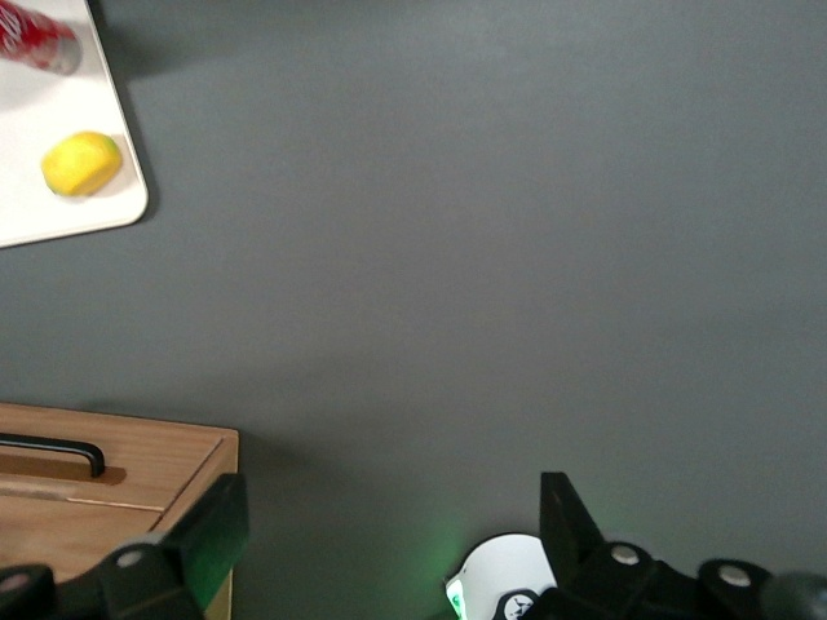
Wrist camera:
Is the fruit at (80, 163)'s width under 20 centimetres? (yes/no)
yes

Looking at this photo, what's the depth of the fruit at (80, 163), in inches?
19.3 inches

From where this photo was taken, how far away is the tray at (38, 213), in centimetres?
53.9 centimetres

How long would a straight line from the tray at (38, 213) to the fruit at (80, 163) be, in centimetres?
10.2 centimetres

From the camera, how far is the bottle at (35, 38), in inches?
17.3 inches

